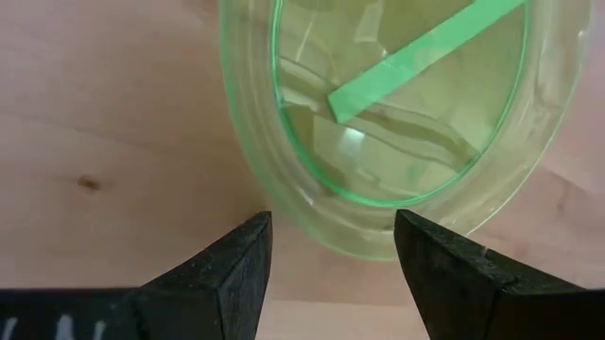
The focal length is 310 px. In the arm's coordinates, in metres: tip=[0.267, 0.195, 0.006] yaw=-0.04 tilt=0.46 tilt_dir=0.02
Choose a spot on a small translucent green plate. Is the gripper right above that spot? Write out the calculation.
Small translucent green plate: pixel (397, 105)
Where the gripper would land: (320, 215)
Gap right in the picture: about 0.032 m
Gap up in the picture: about 0.040 m
Picture right, in the arm's axes = (cos(yaw), sin(yaw)) = (cos(-0.04), sin(-0.04)) = (0.999, -0.040)
Picture up, in the arm's axes = (-sin(yaw), cos(yaw)) = (0.040, 0.999)
Move = gap right * picture right + gap up * picture up = 0.032 * (0.999, -0.040) + 0.040 * (0.040, 0.999) = (0.034, 0.039) m
Goal = tip + move = (0.267, 0.195) + (0.034, 0.039) = (0.301, 0.234) m
Length of the move = sqrt(0.034^2 + 0.039^2) = 0.052 m
Lined up (within 0.02 m)? 0.052 >= 0.02, so no
